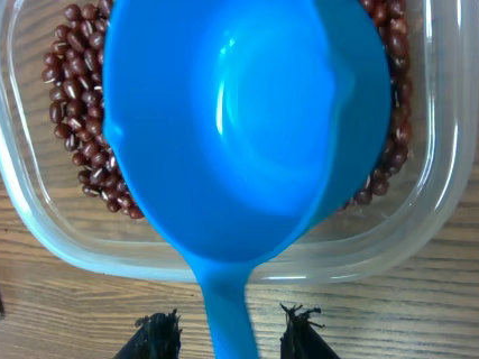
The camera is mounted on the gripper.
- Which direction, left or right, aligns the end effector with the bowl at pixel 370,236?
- right
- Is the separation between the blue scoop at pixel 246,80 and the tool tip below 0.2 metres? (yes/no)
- yes
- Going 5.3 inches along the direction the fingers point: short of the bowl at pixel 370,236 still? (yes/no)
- no
